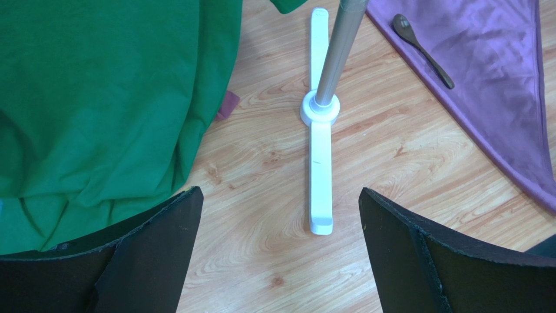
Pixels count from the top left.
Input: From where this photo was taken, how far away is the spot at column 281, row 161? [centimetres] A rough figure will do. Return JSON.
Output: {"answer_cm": 42}
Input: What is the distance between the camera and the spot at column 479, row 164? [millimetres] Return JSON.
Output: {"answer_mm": 437}
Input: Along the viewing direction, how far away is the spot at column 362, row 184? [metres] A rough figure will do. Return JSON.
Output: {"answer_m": 0.42}
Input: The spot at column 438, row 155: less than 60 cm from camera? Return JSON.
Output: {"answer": true}
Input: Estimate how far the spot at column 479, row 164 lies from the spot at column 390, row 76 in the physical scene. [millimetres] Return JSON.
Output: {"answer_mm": 198}
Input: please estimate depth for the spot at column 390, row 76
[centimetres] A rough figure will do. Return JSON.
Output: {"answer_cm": 48}
